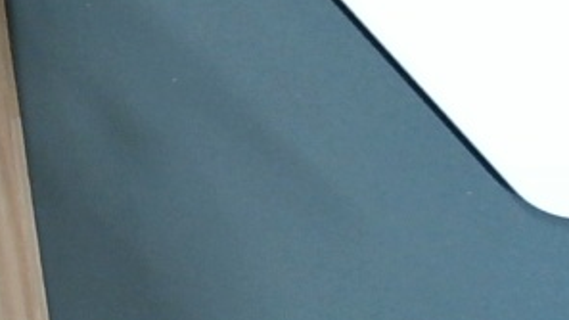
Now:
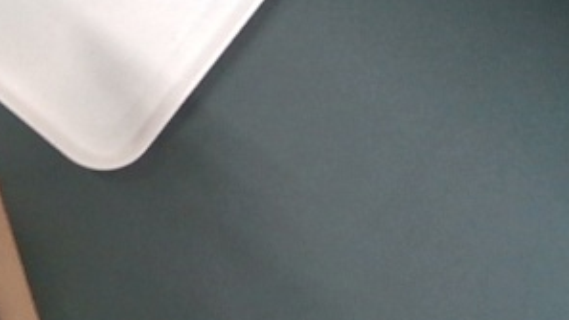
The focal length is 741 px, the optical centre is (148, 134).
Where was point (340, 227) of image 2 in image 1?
out of view
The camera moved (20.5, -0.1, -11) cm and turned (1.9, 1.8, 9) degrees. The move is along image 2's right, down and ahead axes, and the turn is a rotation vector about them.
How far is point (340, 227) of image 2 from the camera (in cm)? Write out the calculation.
In image 1: out of view, so can't triangulate
Depth by eye ≈ 42.8 cm
